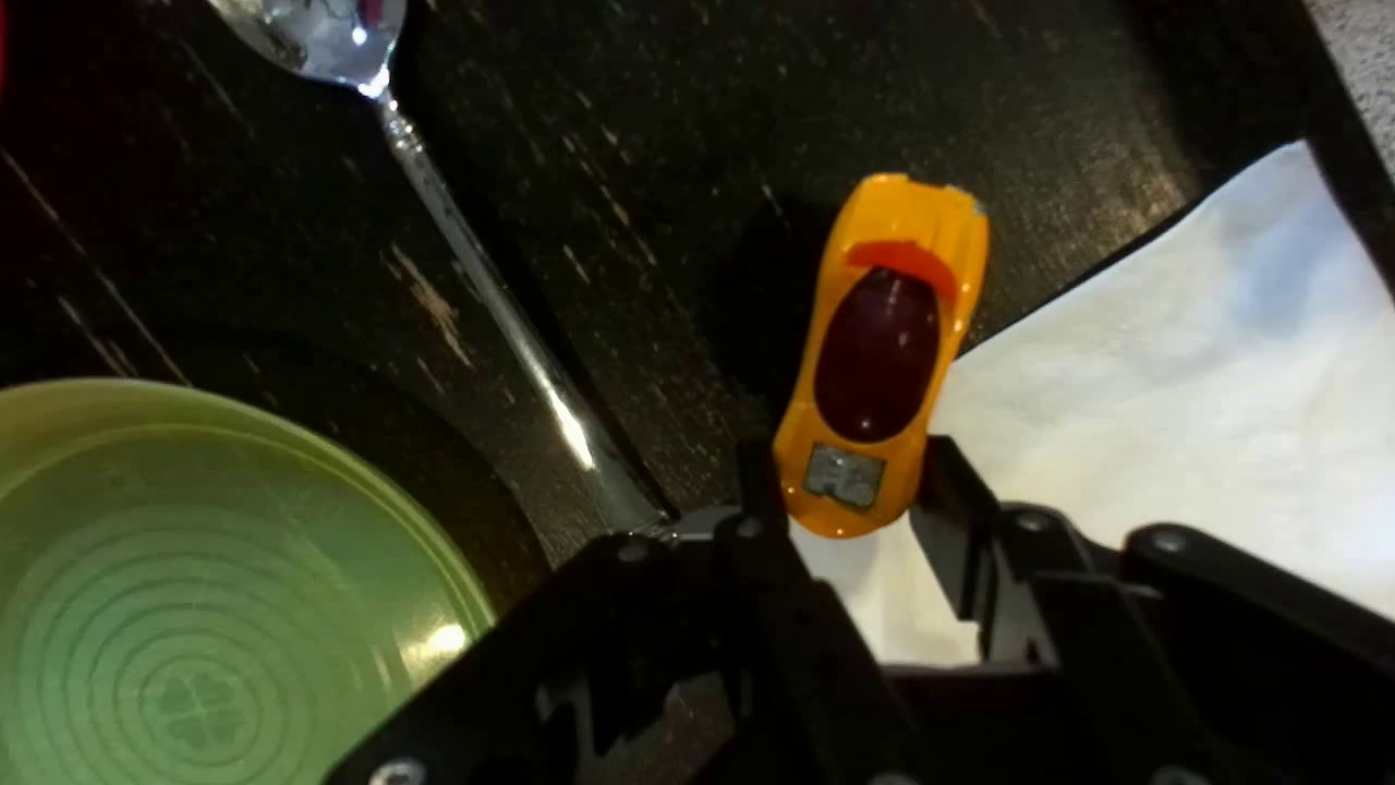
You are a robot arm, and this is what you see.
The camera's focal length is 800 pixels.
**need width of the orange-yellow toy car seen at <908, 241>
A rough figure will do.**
0.03 m wide.

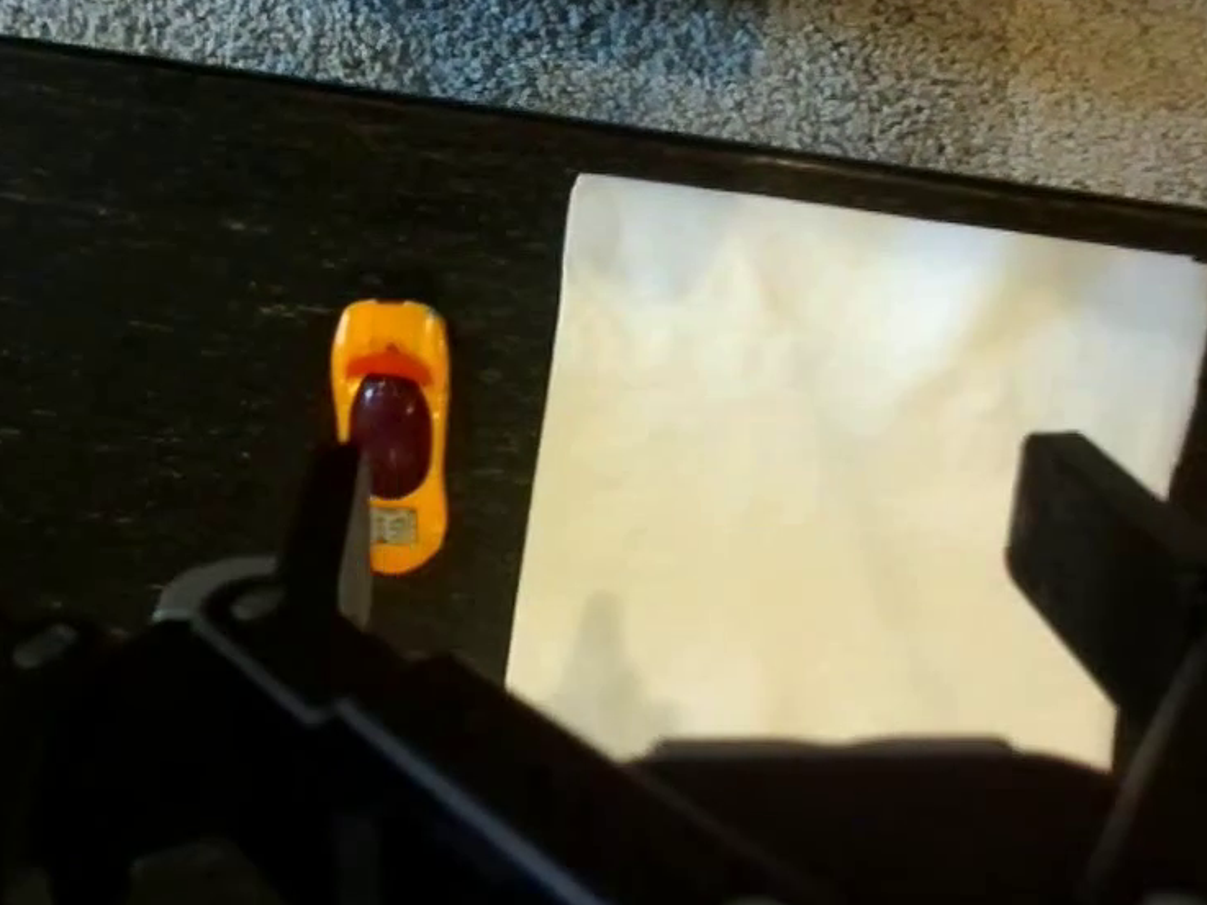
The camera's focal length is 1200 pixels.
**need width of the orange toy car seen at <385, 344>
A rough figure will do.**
0.03 m wide.

